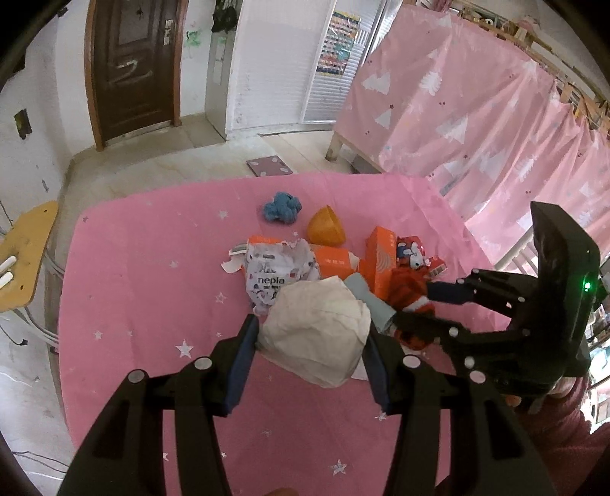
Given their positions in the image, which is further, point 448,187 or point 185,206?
point 448,187

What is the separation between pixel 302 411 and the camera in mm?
145

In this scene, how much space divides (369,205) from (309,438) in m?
0.28

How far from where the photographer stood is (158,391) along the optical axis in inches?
2.42

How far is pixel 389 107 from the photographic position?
1.22 metres

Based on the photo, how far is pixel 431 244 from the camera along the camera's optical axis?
292mm

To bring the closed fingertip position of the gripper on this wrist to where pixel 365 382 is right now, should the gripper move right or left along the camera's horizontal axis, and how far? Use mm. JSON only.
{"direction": "right", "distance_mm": 48}

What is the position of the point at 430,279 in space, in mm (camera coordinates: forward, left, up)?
(219, -129, -19)

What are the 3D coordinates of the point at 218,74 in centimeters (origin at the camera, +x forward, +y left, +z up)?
(135.3, 71.6, 150.9)

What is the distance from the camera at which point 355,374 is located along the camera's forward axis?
0.17 meters

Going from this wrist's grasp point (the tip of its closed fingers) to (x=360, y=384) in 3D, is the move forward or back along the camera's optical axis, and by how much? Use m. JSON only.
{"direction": "forward", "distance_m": 0.035}

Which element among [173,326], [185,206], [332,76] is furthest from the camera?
[332,76]

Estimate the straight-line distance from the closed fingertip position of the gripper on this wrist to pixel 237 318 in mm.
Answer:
72

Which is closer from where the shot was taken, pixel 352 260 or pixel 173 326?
pixel 173 326

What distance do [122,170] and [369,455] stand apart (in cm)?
201.4

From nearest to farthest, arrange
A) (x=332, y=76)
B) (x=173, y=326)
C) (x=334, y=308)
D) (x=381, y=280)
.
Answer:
(x=334, y=308) → (x=173, y=326) → (x=381, y=280) → (x=332, y=76)

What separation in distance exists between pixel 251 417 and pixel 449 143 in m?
1.54

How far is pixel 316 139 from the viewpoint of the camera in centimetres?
201.9

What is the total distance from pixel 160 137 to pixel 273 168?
1164 mm

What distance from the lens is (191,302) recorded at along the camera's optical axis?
174 mm

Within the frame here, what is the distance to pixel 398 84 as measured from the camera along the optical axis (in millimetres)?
1101

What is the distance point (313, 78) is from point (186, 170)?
1349mm

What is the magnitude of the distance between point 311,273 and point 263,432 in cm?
12.4

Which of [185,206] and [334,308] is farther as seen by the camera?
[185,206]

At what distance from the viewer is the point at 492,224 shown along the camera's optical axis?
104.1cm

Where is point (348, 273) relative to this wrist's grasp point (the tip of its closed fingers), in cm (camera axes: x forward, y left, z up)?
(7.7, -3.8, 2.4)

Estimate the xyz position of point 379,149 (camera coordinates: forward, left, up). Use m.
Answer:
(1.400, -0.492, 0.747)
